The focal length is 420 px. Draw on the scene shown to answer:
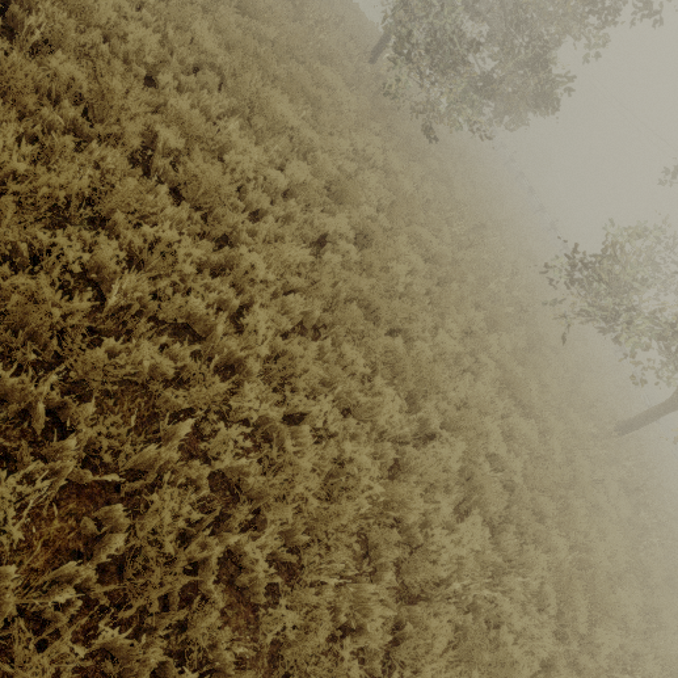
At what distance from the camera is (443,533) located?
16.7 ft

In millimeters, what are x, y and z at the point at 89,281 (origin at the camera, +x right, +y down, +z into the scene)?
(-2311, -554, 3998)

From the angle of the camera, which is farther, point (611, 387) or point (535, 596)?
point (611, 387)

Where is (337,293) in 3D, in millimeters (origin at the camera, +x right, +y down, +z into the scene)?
(-3, -735, 6513)

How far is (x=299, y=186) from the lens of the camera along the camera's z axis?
706cm

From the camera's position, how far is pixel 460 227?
12.5 m

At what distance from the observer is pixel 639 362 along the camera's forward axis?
32.8 ft

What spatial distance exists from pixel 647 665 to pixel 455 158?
1674 centimetres

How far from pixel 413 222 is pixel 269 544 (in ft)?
27.3

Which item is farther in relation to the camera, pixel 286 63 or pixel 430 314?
pixel 286 63

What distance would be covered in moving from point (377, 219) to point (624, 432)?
37.2 ft

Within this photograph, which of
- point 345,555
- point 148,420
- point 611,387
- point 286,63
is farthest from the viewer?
point 611,387

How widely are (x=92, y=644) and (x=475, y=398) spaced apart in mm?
6692

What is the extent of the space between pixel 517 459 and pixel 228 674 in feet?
19.3

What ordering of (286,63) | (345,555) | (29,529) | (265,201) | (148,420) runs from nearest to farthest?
(29,529), (148,420), (345,555), (265,201), (286,63)

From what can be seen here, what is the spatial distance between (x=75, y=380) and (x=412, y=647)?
393cm

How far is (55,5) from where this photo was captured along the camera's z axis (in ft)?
15.4

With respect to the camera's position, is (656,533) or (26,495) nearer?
(26,495)

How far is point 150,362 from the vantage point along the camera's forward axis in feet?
12.2

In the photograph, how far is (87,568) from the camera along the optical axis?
2876 mm

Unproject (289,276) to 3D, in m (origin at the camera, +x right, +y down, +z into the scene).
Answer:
(-0.66, -0.87, 5.65)

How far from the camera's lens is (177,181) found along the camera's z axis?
520 centimetres

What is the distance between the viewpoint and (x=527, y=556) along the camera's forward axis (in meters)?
6.22
